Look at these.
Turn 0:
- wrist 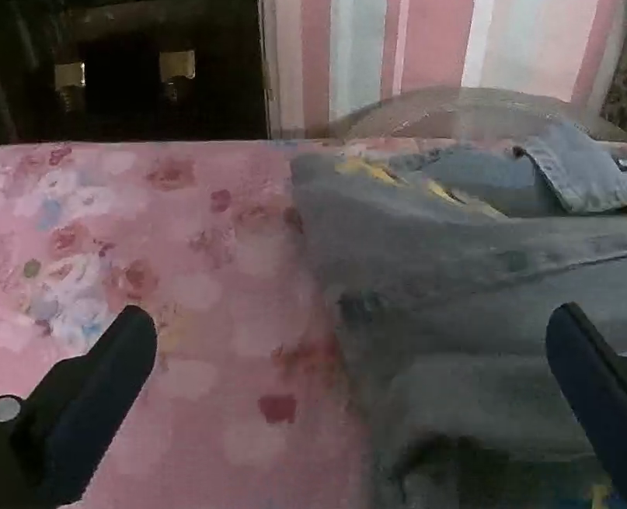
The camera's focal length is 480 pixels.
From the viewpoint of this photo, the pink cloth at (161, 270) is eleven inches away.
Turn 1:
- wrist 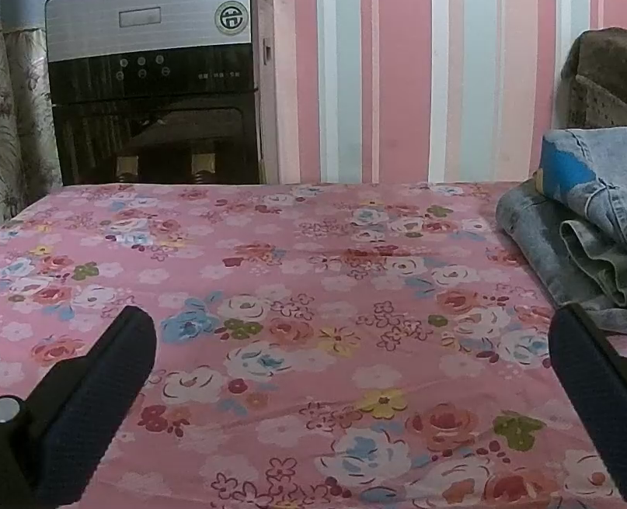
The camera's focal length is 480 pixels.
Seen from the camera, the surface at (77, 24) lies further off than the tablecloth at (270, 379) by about fourteen inches.
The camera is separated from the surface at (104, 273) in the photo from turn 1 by fifteen inches.
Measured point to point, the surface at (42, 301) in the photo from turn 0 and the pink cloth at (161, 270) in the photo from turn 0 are three inches apart.
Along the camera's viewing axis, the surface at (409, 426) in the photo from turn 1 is nine inches out.
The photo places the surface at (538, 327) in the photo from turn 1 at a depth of twelve inches.
